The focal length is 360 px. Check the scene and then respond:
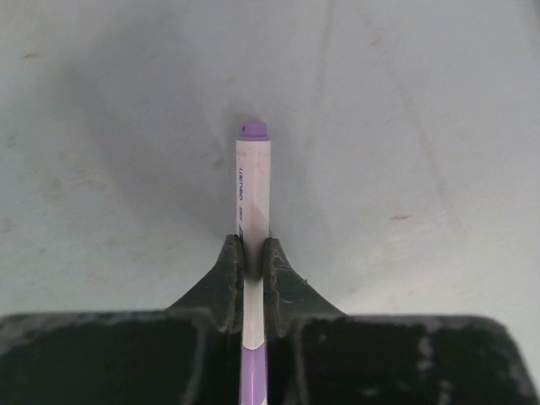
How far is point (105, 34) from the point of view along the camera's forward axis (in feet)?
0.465

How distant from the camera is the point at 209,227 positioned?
154mm

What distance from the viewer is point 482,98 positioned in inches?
5.22

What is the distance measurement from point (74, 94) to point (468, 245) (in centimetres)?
17.1

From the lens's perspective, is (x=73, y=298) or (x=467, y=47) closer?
(x=467, y=47)

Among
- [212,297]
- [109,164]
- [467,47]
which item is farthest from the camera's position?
[109,164]

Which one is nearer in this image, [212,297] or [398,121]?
[212,297]

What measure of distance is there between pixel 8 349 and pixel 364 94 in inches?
5.19

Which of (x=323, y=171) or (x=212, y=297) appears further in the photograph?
(x=323, y=171)

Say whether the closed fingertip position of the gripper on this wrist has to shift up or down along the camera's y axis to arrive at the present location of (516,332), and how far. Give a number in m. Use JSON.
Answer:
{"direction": "down", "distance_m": 0.035}

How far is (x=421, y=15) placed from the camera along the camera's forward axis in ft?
0.424

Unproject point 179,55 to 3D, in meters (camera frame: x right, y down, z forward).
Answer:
(-0.036, -0.057, 0.141)

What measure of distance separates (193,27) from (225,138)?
1.72 inches

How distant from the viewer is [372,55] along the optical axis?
134 mm

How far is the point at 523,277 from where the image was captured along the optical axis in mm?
145

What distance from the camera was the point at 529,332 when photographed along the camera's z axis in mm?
149

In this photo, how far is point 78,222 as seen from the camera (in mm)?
160

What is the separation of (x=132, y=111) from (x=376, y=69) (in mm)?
97

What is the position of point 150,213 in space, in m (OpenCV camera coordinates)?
(-0.052, 0.005, 0.155)

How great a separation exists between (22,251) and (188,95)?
10.9 centimetres

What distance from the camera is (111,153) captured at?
0.152m

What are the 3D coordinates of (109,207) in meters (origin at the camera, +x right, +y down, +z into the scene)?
(-0.070, 0.002, 0.157)

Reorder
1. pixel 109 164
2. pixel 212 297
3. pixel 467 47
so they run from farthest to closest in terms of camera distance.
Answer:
pixel 109 164
pixel 467 47
pixel 212 297

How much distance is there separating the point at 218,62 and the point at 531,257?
5.66 inches

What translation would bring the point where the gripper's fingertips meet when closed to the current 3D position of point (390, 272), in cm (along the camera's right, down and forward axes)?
(5.4, 1.0, 0.0)

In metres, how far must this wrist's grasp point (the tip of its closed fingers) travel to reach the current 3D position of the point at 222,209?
0.022

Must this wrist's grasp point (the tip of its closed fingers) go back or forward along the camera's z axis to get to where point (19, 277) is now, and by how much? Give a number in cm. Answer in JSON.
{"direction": "forward", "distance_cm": 2.0}
